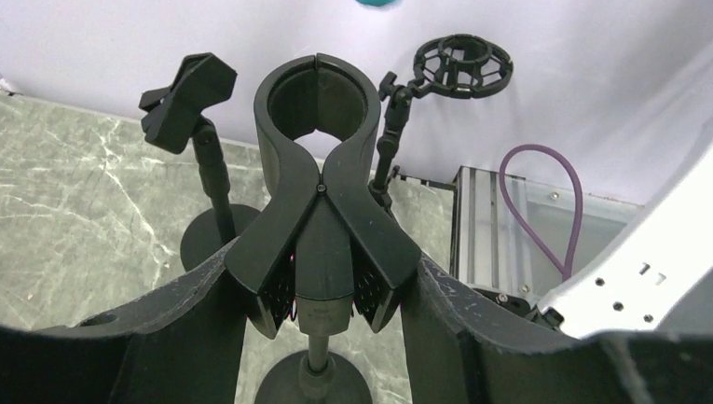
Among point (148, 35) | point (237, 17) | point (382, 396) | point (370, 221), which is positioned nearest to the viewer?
point (370, 221)

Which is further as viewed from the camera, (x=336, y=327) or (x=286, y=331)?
(x=286, y=331)

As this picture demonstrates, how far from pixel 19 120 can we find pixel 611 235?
823 millimetres

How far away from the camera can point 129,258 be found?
44.0cm

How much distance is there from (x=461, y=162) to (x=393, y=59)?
0.19 meters

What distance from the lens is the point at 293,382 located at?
0.38 meters

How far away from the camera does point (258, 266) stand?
0.11m

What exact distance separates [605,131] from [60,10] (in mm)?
689

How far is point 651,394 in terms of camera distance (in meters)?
0.04

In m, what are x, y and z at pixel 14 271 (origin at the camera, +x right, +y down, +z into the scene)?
(-0.367, 0.074, 0.416)

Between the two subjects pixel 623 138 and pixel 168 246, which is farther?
pixel 623 138

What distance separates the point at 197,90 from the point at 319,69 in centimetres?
15.8

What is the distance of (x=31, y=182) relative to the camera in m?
0.48

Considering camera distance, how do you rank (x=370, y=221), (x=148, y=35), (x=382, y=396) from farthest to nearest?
1. (x=148, y=35)
2. (x=382, y=396)
3. (x=370, y=221)

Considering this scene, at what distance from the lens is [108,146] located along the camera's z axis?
532mm

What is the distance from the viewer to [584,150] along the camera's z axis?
520 millimetres

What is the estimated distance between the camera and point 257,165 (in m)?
0.54

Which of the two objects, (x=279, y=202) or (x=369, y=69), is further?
(x=369, y=69)

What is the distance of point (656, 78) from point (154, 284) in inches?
22.73

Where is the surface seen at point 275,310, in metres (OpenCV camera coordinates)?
(-0.024, 0.032, 0.117)

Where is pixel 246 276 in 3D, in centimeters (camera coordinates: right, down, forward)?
(-3.0, 2.0, 10.8)

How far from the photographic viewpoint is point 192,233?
0.45m

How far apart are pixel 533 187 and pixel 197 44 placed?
486 mm
